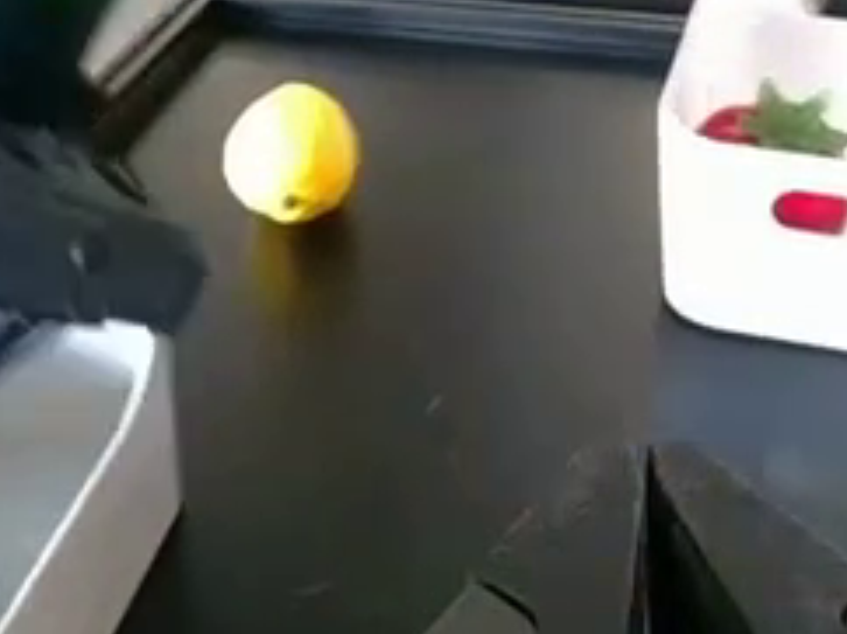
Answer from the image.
(1) How wide is the lemon @ (295, 145) where the fingers would close on it? Answer in centimeters. Tell me briefly.
Solution: Around 5.2 cm across.
(2) Camera-to-lemon @ (295, 145) range? Answer in centimeters. Tell me briefly.
Solution: About 45.3 cm from the camera.
